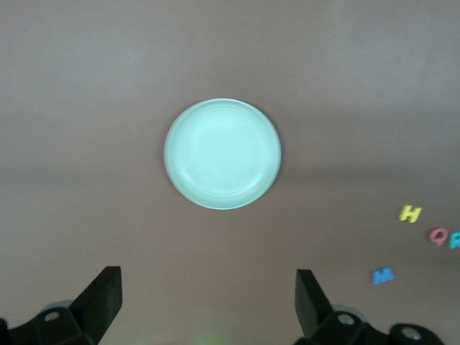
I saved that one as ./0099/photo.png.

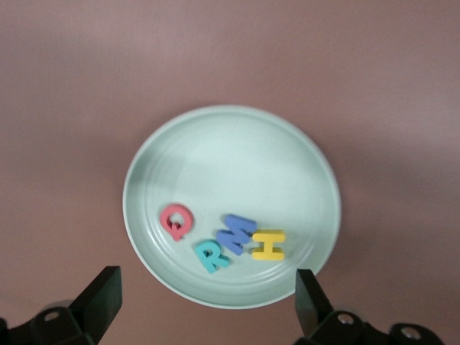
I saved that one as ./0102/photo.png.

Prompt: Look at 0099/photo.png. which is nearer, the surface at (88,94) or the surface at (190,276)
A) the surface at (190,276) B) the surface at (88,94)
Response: B)

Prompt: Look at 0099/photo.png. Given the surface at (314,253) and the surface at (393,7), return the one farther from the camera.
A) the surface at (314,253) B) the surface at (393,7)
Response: A)

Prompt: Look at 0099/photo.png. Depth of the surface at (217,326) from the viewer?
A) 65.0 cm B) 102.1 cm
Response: A)

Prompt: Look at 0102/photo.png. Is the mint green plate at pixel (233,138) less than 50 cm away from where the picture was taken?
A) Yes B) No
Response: A)

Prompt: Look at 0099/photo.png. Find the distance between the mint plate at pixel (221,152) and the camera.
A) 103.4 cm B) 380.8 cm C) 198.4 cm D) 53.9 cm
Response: D)

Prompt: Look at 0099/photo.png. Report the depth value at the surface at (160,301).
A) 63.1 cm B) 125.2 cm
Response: A)

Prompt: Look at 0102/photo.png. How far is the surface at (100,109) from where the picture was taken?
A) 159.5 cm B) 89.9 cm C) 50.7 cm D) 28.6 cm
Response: D)

